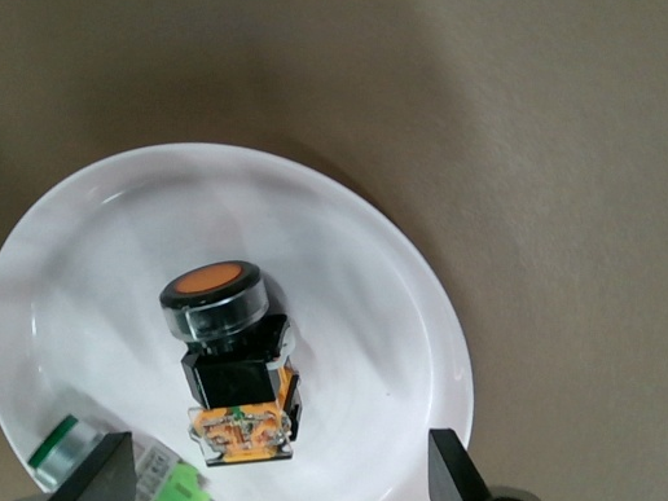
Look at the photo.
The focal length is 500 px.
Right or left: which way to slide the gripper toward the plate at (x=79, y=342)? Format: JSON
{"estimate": "left"}
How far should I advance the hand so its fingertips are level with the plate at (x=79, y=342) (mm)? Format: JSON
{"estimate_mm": 43}
